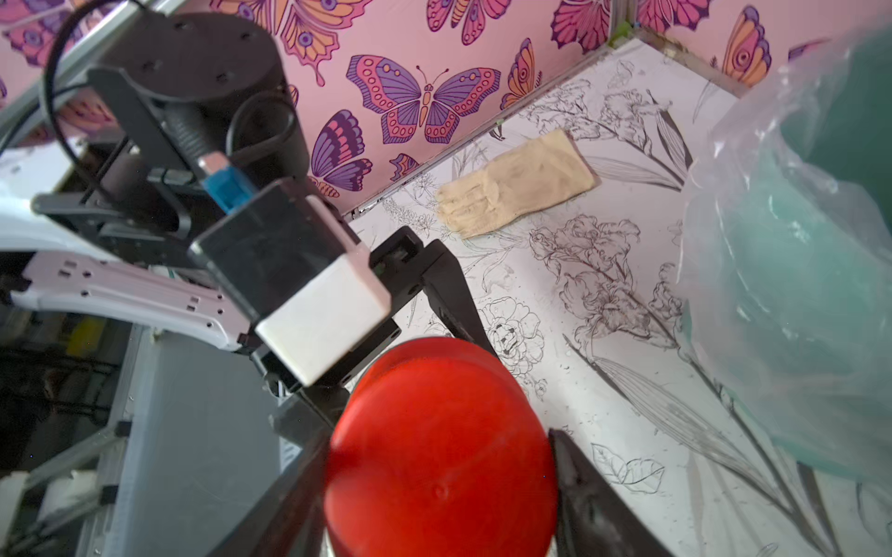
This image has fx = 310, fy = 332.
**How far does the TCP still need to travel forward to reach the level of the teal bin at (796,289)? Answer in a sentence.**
The teal bin at (796,289) lies ahead of the gripper tips, along the gripper axis, by 6.4 centimetres.

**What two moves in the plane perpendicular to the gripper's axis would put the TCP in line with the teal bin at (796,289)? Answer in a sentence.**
Depth aside, aligning with the teal bin at (796,289) needs a move of 16.3 centimetres right and 1.7 centimetres up.

